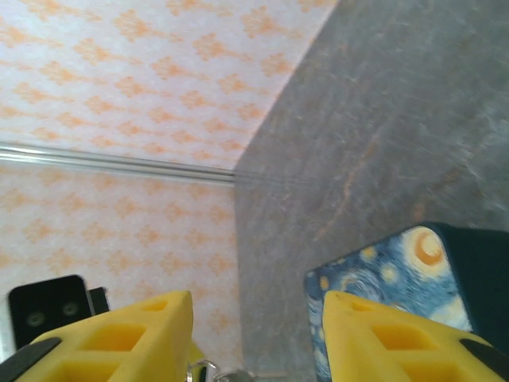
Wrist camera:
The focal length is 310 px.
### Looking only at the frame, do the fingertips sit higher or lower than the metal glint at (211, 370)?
higher

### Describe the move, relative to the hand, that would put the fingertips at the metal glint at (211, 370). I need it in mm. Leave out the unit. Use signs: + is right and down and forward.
-23, 70, 26

